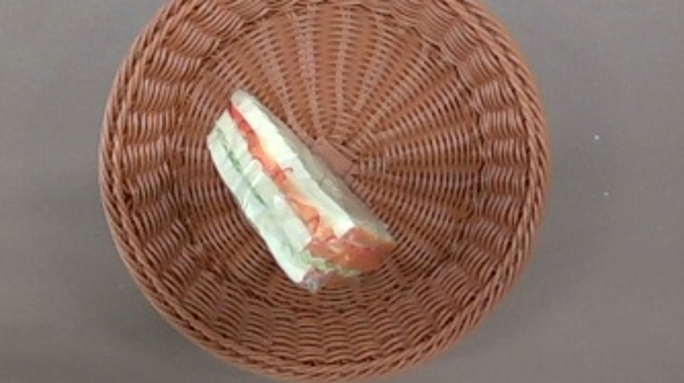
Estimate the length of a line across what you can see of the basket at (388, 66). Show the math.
Real span ≈ 29.1 cm
Edges: (101, 161), (547, 161)
Apparent span = 547 - 101 = 446 px
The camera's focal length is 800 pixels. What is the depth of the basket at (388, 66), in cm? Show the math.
Distance = focal length · real span / apparent span = 800 · 29.1 / 446 = 52.2 cm
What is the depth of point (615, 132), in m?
0.572
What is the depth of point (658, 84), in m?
0.565
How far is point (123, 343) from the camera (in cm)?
60.2
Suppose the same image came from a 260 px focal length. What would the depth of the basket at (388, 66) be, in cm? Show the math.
Distance = focal length · real span / apparent span = 260 · 29.1 / 446 = 17.0 cm
